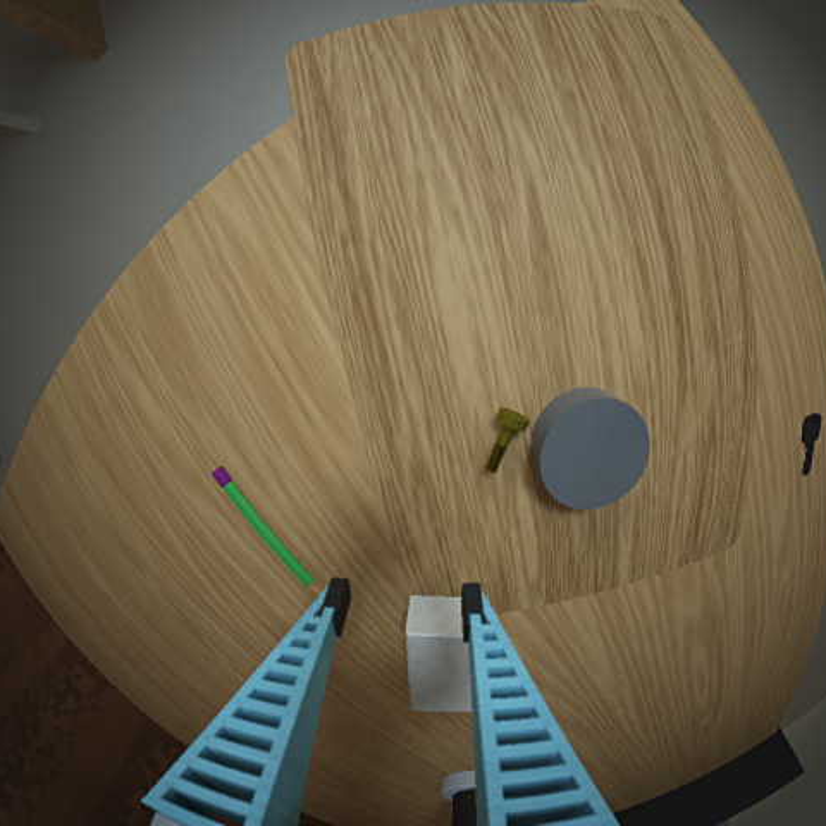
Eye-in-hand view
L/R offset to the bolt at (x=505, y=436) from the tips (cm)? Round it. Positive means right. 4
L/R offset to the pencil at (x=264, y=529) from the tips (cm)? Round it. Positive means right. -8
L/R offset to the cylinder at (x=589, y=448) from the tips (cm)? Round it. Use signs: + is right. 7
